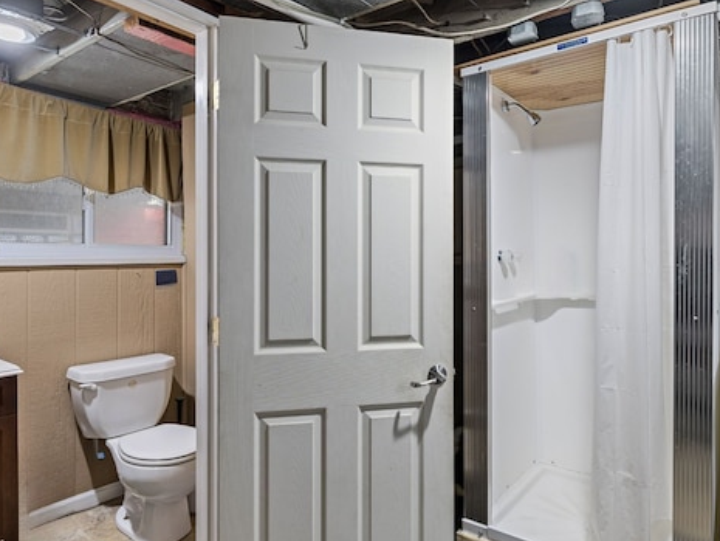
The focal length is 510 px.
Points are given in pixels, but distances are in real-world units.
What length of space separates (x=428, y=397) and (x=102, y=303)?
1947mm

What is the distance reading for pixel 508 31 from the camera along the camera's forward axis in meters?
1.95

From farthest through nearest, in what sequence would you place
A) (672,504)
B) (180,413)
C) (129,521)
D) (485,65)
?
(180,413) > (129,521) > (485,65) > (672,504)

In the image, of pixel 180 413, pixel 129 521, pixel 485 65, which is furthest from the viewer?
pixel 180 413

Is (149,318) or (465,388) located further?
(149,318)

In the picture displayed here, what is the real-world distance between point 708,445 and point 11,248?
301 cm

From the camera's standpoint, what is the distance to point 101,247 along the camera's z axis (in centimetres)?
288

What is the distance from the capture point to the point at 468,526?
79.6 inches

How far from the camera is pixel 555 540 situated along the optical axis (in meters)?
1.92

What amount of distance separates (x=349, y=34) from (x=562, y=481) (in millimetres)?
2192

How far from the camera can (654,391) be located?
1681 millimetres

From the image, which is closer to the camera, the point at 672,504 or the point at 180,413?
the point at 672,504

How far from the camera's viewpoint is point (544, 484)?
2.40m

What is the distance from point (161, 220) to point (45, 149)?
74cm

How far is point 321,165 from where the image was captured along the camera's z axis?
1675 millimetres

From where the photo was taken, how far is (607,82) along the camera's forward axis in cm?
174

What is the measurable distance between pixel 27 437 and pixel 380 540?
1900mm

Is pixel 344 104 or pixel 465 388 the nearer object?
pixel 344 104

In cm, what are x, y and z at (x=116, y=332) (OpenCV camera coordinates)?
(-134, 34, 287)

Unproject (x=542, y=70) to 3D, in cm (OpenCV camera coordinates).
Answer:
(73, -80, 199)

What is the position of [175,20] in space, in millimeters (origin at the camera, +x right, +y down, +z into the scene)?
(-584, -792, 1613)

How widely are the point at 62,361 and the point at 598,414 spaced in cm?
254

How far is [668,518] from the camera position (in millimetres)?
1661
